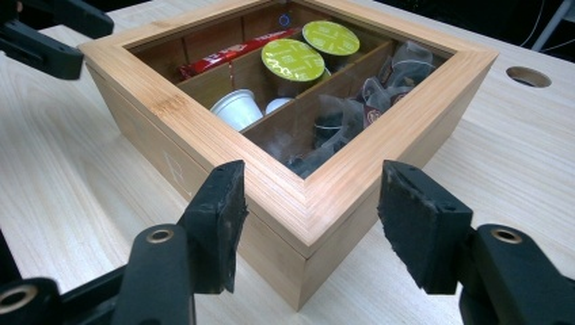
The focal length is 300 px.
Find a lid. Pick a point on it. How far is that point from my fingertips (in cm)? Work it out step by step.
Where the fingertips would meet: at (310, 179), depth ~ 11.2 cm
Lid: at (292, 60), depth ~ 24.2 cm
Forward = object depth - fingertip depth = 24.2 - 11.2 = 13.0 cm
Right of the fingertips ~ -0.5 cm
Down from the fingertips ~ -9.0 cm
Total distance = sqrt(forward**2 + right**2 + down**2) = sqrt(13.0**2 + (-0.5)**2 + (-9.0)**2) = 15.8 cm
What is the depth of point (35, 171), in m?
0.248
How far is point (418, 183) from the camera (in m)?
0.080
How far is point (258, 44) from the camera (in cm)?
28.5
